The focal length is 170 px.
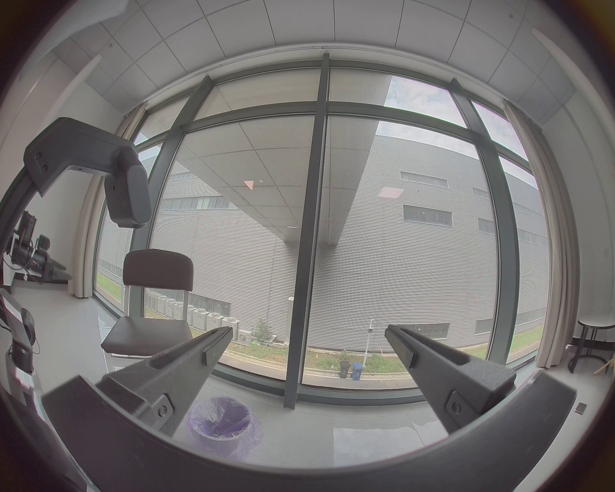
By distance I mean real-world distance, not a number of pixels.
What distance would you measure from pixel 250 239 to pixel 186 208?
680mm

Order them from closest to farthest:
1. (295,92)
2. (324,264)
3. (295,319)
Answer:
1. (295,319)
2. (324,264)
3. (295,92)

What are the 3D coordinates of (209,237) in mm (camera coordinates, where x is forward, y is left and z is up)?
(1057, 685, 60)

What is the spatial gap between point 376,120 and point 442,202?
2.537 feet

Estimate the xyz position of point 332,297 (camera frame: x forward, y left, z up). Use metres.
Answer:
(0.898, -0.136, -0.282)

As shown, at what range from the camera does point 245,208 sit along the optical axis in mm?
1043

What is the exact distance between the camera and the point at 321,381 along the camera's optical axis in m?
0.831

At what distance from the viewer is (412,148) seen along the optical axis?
3.147 ft

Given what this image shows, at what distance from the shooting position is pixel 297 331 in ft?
2.419

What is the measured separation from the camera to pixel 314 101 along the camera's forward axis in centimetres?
106.2

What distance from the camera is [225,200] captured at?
1078 mm

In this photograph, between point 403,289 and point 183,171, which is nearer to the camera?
point 403,289

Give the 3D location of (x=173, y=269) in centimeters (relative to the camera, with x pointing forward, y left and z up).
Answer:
(73.5, 70.9, -12.6)

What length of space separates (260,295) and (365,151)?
114.8cm

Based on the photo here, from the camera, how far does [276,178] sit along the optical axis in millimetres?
1041

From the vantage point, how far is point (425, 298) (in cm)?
82.2

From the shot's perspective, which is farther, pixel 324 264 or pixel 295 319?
pixel 324 264

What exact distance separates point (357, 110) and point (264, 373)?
195.0cm

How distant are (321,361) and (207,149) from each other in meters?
1.822

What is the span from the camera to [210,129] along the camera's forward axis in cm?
124.1

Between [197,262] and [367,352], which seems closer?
[367,352]

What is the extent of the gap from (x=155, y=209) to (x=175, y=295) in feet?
2.699

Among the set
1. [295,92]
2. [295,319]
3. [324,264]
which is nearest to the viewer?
[295,319]
